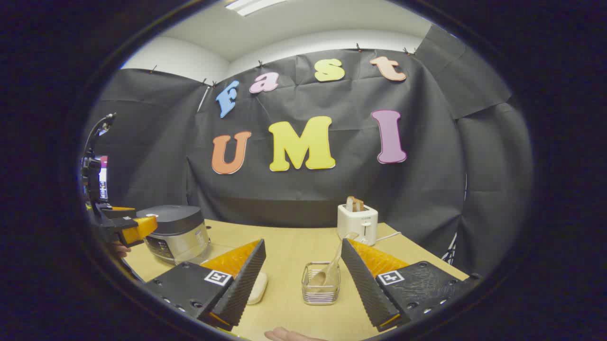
[INFO] the white toaster at (358, 222) depth from viewpoint: 48 cm
[INFO] direct distance the white toaster at (358, 222)–the surface at (242, 100): 118 cm
[INFO] the surface at (373, 143) range from camera: 66 cm
[INFO] the surface at (257, 206) distance from lens: 85 cm
